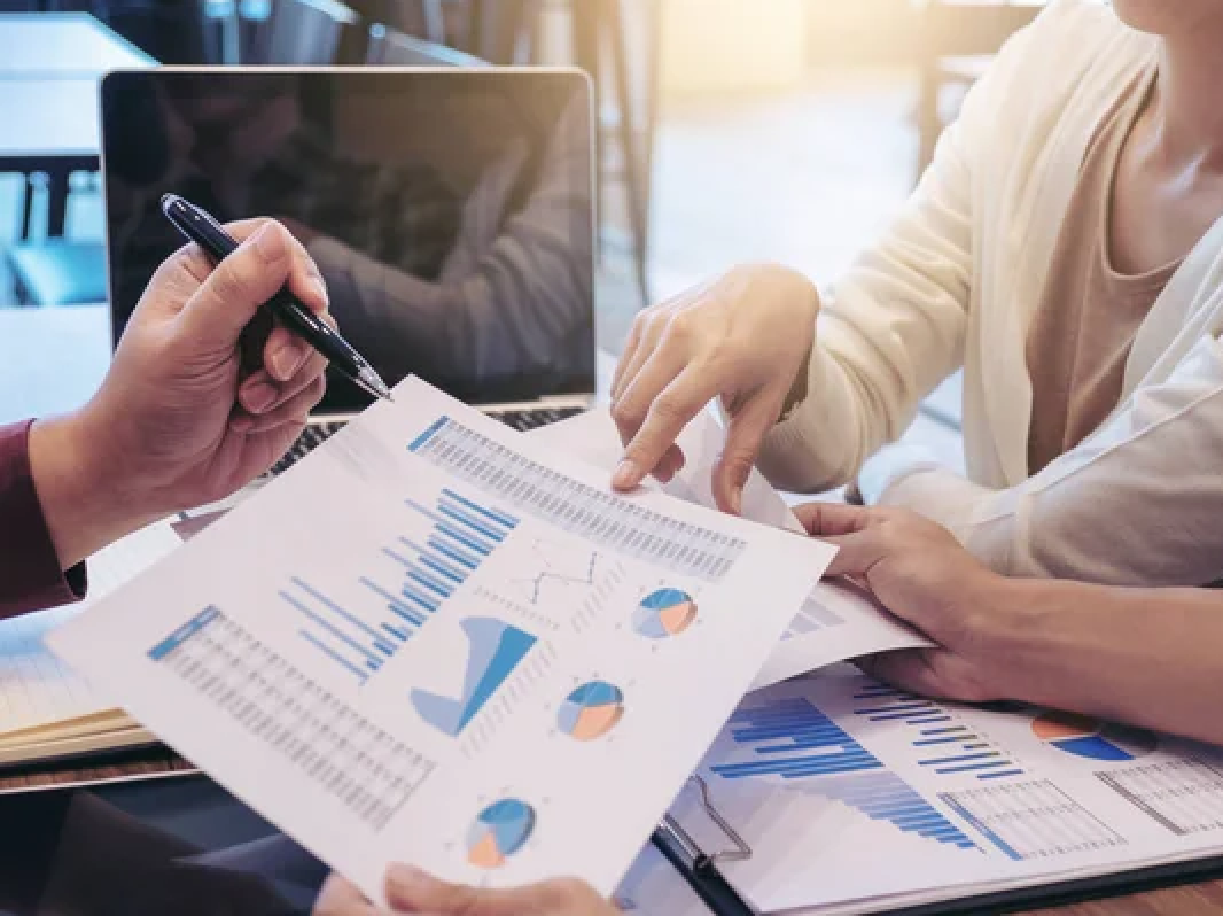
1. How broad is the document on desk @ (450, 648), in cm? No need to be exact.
18
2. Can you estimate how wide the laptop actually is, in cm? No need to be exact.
30
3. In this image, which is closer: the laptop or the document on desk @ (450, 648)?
document on desk
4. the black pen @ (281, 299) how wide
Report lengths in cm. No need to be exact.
1
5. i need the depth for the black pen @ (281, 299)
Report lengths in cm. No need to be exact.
97
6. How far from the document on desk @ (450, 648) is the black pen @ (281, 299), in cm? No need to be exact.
20
